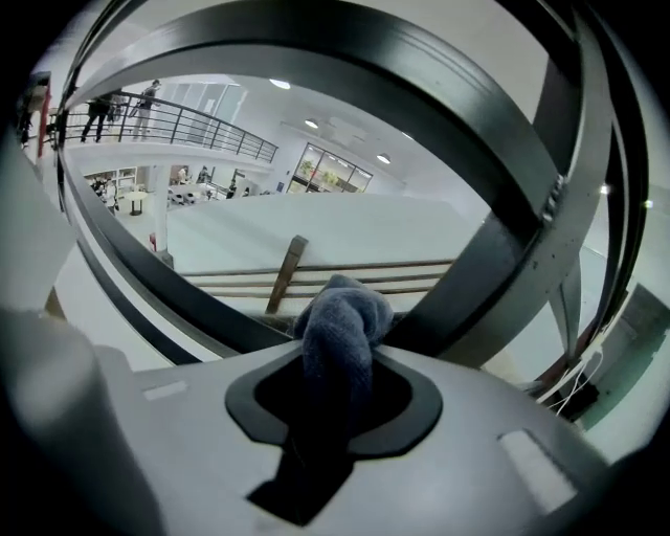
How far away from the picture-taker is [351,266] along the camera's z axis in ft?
5.36

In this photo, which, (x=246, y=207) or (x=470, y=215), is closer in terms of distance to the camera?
(x=246, y=207)

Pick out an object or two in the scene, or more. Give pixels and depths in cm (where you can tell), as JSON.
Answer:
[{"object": "grey-blue cloth", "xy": [339, 326], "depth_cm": 7.8}, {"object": "rail", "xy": [177, 305]}]

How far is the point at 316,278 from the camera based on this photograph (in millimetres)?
1742

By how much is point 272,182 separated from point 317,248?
7.12m

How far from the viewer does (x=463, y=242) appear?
1.45 metres

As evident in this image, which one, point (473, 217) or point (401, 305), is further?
point (473, 217)

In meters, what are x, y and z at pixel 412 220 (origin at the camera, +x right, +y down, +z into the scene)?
(0.713, -0.423, 1.428)

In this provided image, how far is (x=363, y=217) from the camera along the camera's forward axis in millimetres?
1461

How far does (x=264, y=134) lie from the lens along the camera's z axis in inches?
194.29

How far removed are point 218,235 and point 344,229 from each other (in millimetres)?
1551

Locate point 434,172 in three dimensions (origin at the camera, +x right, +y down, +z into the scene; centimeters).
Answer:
(267.5, -256.9, 368.2)

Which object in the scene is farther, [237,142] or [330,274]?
[237,142]

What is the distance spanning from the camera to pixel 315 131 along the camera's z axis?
5.48 meters

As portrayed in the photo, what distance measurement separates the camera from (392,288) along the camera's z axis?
1.71 meters

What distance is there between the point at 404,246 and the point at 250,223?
1.65m

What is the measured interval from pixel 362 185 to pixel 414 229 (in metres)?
6.42

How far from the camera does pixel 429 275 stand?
1.61m
